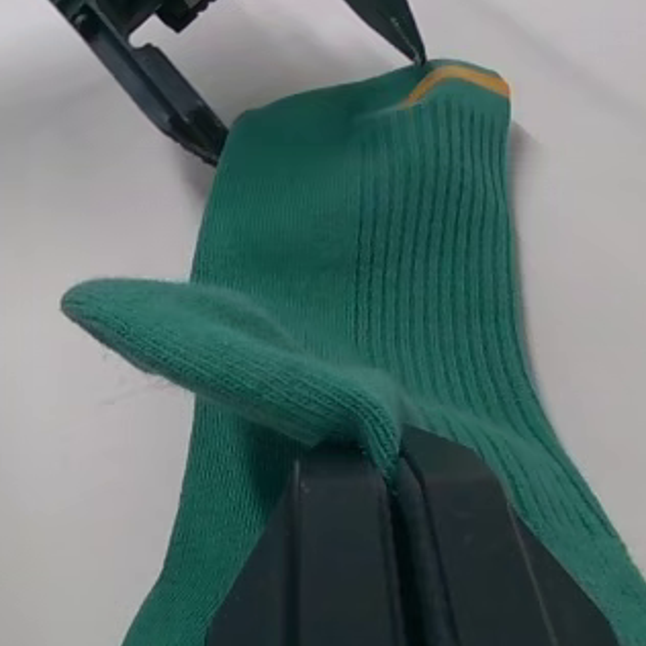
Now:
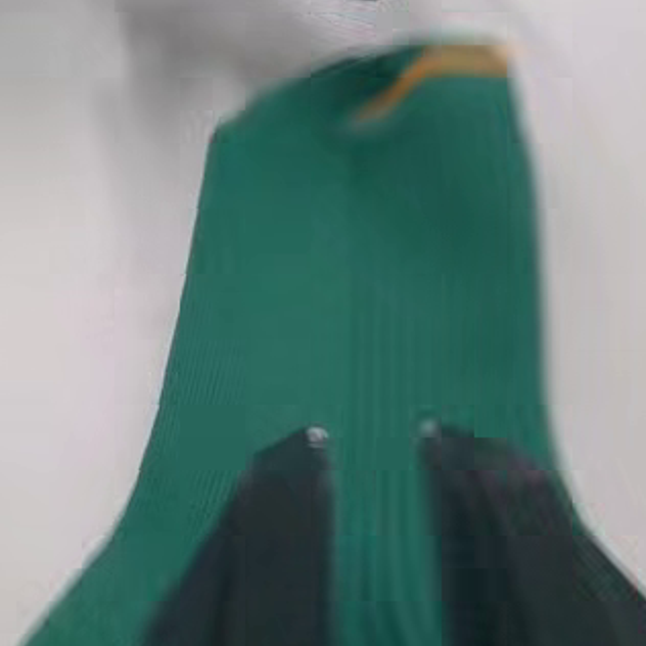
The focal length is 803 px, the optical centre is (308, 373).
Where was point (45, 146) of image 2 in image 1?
[51, 248]
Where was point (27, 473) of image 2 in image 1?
[69, 533]
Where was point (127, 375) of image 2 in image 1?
[144, 434]
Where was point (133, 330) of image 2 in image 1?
[144, 394]
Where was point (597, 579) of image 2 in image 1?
on the gripper
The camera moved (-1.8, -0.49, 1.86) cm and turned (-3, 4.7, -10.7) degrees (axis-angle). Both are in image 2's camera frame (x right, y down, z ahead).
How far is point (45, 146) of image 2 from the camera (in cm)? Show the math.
In image 1: (51, 248)
Lens distortion: small
Without the rotation = (51, 248) rotated by (3, -4.7, 10.7) degrees = (6, 147)
Disparity in x = 6 - 45 = -39 px
Pixels from centre = 6 - 308 = -302 px
Depth = (focal length × move right - pixels from centre × move ahead) / disparity = (803 × (-1.8) - (-302) × 1.86) / (-39) = (-1445.4 - (-561.72)) / (-39) = -883.68 / (-39) = 22.7 cm
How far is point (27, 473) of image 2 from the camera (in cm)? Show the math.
In image 1: (69, 533)
Lens distortion: small
Without the rotation = (69, 533) rotated by (3, -4.7, 10.7) degrees = (-25, 440)
Disparity in x = -25 - 27 = -52 px
Pixels from centre = -25 - 308 = -333 px
Depth = (focal length × move right - pixels from centre × move ahead) / disparity = (803 × (-1.8) - (-333) × 1.86) / (-52) = (-1445.4 - (-619.38)) / (-52) = -826.02 / (-52) = 15.9 cm
